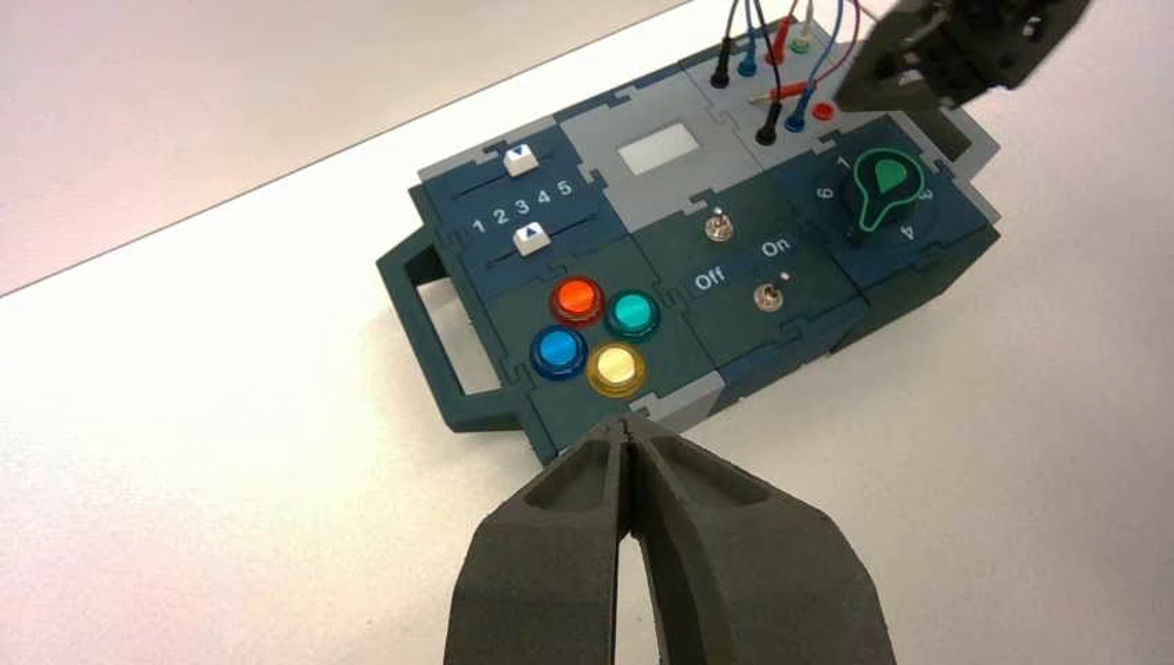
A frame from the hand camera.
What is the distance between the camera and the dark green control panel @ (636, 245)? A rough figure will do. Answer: roughly 366 mm
